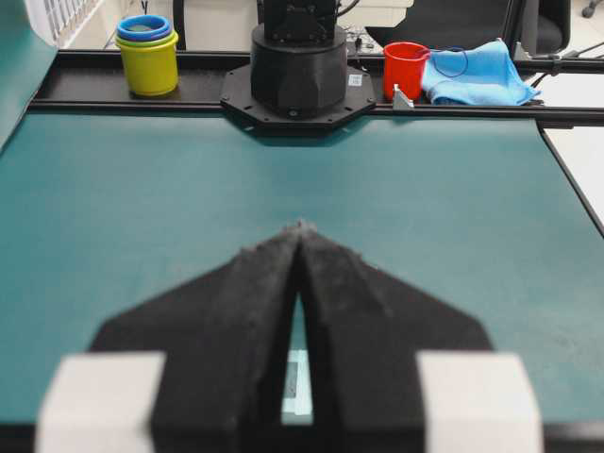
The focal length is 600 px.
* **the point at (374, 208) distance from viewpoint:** 0.643 m.
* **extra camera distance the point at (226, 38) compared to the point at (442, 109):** 0.877 m.
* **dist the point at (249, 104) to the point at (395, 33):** 1.031 m.
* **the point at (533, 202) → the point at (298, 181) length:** 0.259 m.
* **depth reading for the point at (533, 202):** 0.652 m.
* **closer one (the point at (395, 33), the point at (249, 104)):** The point at (249, 104).
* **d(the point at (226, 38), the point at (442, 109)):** 1.024 m.
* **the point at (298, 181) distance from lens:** 0.688 m.
